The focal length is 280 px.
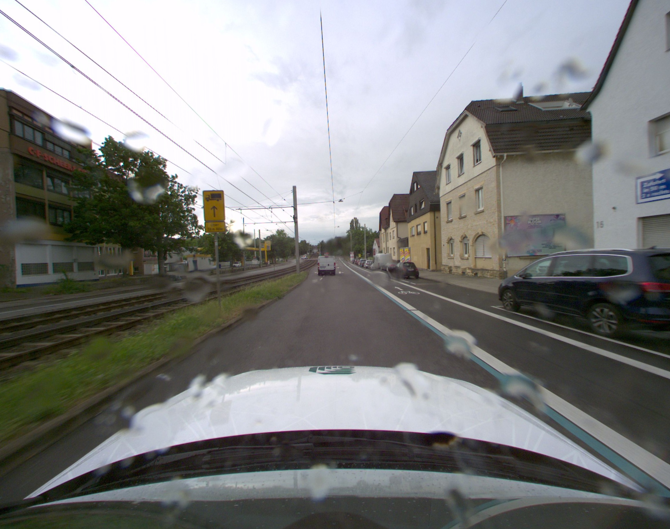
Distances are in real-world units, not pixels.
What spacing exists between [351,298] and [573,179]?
54.5 ft

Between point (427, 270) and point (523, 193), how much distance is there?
15826 mm

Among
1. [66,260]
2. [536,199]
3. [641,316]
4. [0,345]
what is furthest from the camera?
[66,260]

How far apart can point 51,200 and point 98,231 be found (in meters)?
5.52

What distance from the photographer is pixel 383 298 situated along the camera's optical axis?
1137 cm

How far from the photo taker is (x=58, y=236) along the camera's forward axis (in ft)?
85.3

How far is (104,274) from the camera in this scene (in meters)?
39.7

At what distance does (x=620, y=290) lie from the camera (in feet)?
17.5

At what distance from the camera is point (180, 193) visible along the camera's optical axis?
788 cm

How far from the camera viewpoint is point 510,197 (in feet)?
58.2

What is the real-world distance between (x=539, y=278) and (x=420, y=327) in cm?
340

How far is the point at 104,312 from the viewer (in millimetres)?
9706

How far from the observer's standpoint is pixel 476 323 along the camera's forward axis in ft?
22.4

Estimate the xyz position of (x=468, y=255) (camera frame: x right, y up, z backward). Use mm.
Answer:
(10560, 735, -22310)

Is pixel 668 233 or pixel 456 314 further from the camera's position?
pixel 668 233

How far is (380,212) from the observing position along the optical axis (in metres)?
65.2

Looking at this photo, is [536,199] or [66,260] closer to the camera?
[536,199]

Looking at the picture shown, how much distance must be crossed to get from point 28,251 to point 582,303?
35711 mm

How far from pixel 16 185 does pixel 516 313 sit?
35113mm

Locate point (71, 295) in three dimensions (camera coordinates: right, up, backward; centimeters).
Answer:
(-1927, -223, -1981)

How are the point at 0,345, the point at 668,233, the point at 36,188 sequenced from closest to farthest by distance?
the point at 0,345, the point at 668,233, the point at 36,188

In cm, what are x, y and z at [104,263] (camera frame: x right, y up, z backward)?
(-3379, 8, -3990)
